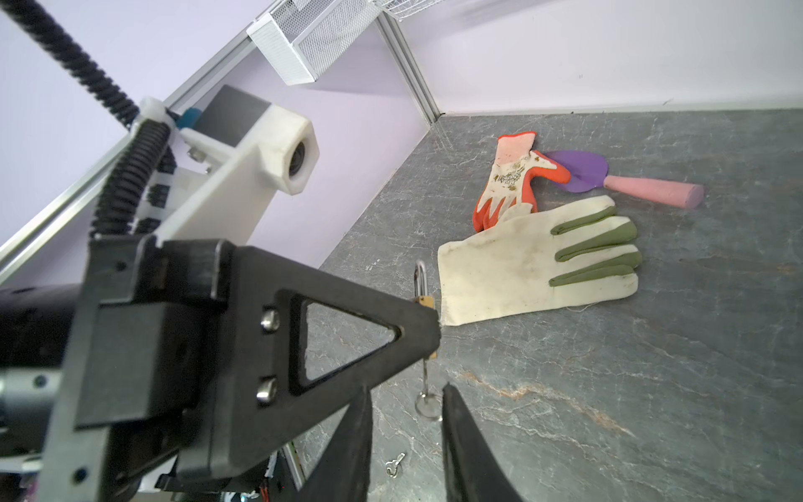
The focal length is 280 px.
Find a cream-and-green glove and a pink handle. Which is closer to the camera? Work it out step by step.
Cream-and-green glove: pixel (556, 258), depth ≈ 36.7 cm
Pink handle: pixel (676, 194), depth ≈ 31.0 cm
Comparison: 31.0 < 36.7
Answer: pink handle
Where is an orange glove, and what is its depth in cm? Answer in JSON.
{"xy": [520, 164], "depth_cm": 48.5}
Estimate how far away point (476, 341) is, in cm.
37.5
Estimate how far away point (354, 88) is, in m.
0.68
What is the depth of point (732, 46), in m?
0.35
